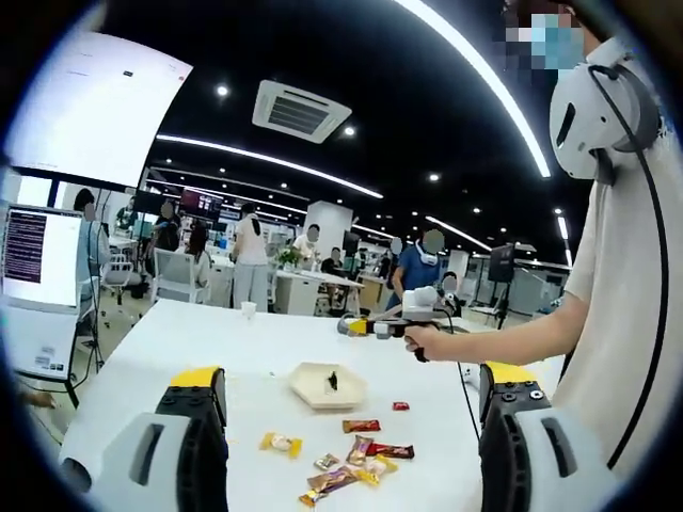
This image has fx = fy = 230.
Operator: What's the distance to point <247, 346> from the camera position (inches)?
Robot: 27.0 inches or so.
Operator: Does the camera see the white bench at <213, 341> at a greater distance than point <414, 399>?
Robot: Yes.
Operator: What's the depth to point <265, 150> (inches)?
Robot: Approximately 136.9 inches.
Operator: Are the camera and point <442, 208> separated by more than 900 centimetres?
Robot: No.
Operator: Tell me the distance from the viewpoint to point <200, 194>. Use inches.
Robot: 92.6 inches or so.
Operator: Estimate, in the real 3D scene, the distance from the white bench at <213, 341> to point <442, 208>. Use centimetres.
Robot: That's roughly 499.7 centimetres.
